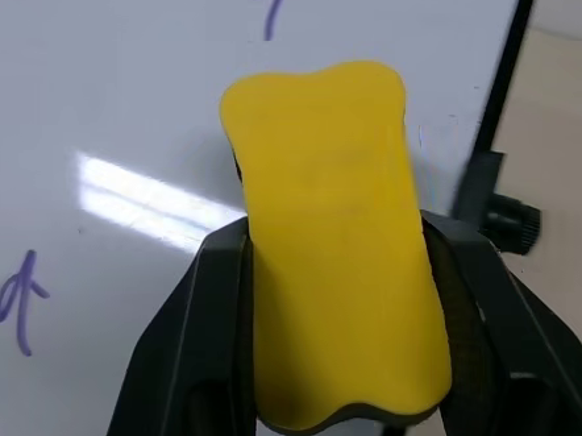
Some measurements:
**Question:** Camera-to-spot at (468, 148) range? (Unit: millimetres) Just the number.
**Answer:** 140

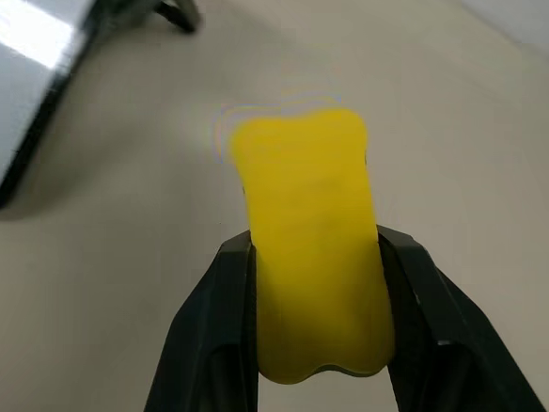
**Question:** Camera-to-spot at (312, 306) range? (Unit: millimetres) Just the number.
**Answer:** 80

